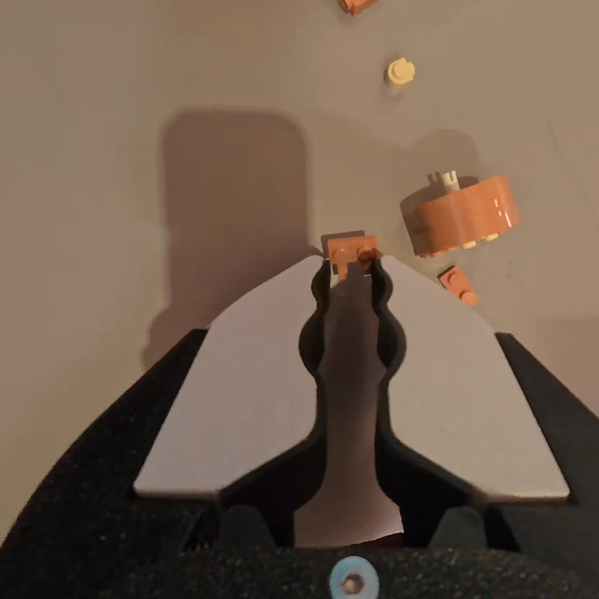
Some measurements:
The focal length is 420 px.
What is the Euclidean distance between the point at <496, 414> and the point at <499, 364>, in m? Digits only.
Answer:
0.014
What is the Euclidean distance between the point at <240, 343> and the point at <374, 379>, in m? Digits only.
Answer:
0.077
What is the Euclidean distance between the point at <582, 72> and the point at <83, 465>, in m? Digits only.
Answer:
0.199
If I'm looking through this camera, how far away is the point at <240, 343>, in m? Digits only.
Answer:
0.093
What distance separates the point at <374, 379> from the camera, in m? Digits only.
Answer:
0.156
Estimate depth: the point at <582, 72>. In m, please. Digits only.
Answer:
0.149
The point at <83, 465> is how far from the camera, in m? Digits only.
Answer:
0.072
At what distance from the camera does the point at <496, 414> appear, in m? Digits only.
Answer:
0.073
